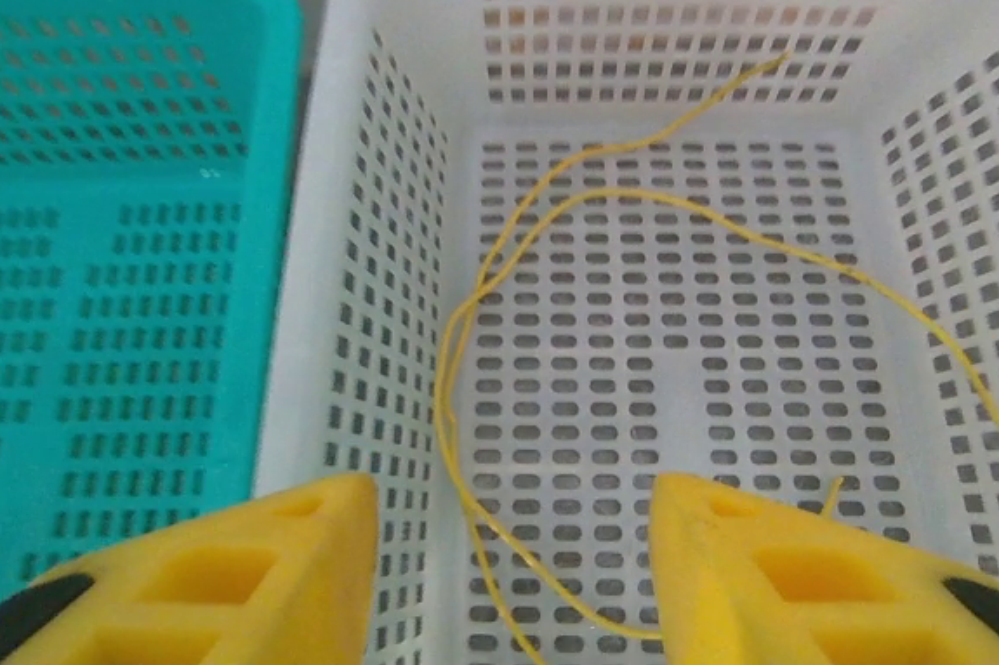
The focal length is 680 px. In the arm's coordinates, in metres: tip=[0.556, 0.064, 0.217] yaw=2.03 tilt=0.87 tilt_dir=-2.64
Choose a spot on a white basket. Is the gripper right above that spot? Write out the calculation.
White basket: at (508, 33)
Where the gripper would land: (539, 535)
Offset right in the image ≈ -0.009 m
Offset up in the image ≈ 0.198 m
Image right, in the arm's axes = (cos(yaw), sin(yaw)) = (cos(2.03), sin(2.03)) = (-0.443, 0.896)
Image up, in the arm's axes = (-sin(yaw), cos(yaw)) = (-0.896, -0.443)
Move = offset right * image right + offset up * image up = -0.009 * (-0.443, 0.896) + 0.198 * (-0.896, -0.443) = (-0.173, -0.096) m
Goal = tip + move = (0.556, 0.064) + (-0.173, -0.096) = (0.383, -0.032) m
Distance to move = sqrt((-0.173)^2 + (-0.096)^2) = 0.198 m
Lined up (within 0.02 m)? 0.198 >= 0.02, so no
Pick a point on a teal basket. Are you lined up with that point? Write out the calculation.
Teal basket: at (120, 85)
Where the gripper would land: (539, 535)
Offset right in the image ≈ -0.169 m
Offset up in the image ≈ 0.170 m
Image right, in the arm's axes = (cos(yaw), sin(yaw)) = (cos(2.03), sin(2.03)) = (-0.443, 0.896)
Image up, in the arm's axes = (-sin(yaw), cos(yaw)) = (-0.896, -0.443)
Move = offset right * image right + offset up * image up = -0.169 * (-0.443, 0.896) + 0.170 * (-0.896, -0.443) = (-0.077, -0.227) m
Goal = tip + move = (0.556, 0.064) + (-0.077, -0.227) = (0.479, -0.163) m
Distance to move = sqrt((-0.077)^2 + (-0.227)^2) = 0.240 m
Lined up (within 0.02 m)? 0.240 >= 0.02, so no
